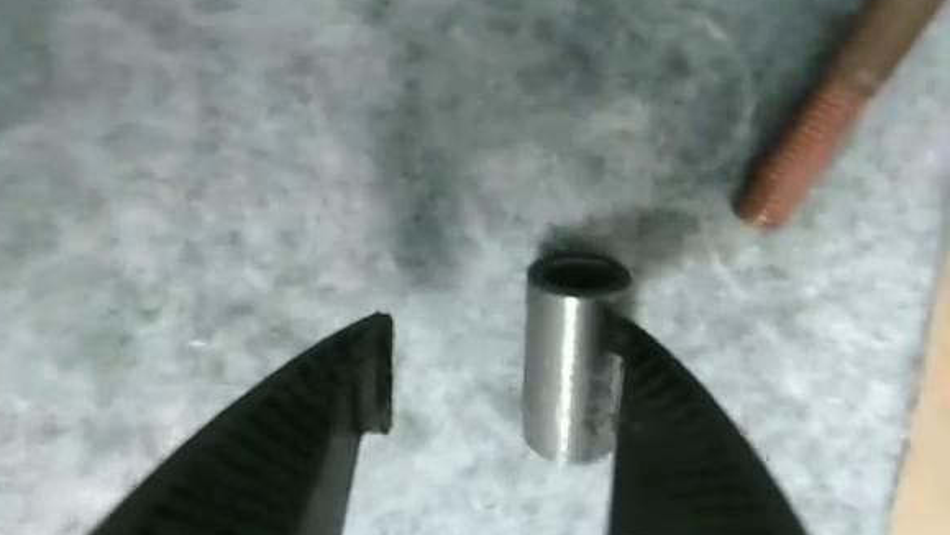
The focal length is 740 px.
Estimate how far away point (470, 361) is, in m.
0.14
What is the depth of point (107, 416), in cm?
13.6
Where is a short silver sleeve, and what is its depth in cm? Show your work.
Pixel: (573, 361)
Opposite edges: (565, 463), (581, 252)
Span in pixels = √((581 - 565)² + (463 - 252)²) = 212 px
Actual span ≈ 3.7 cm
Distance = focal length × actual span / span in pixels = 740 × 3.7 / 212 = 12.9 cm
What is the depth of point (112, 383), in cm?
13.4
